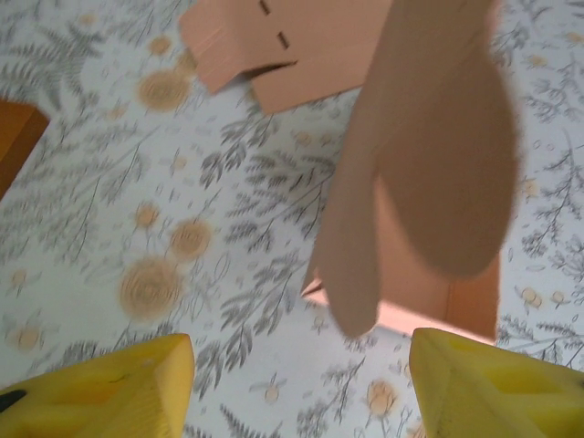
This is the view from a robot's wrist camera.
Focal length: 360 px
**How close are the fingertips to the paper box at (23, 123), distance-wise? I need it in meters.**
About 0.290 meters from the paper box at (23, 123).

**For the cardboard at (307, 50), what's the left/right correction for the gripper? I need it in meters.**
I'd say 0.008 meters right.

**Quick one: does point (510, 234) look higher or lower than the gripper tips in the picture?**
Point (510, 234) is higher in the picture.

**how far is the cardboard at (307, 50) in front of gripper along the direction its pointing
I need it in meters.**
Around 0.276 meters to go.

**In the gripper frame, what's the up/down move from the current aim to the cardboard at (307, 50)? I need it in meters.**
Jog 0.070 meters up.

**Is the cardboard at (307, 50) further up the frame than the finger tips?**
Yes.

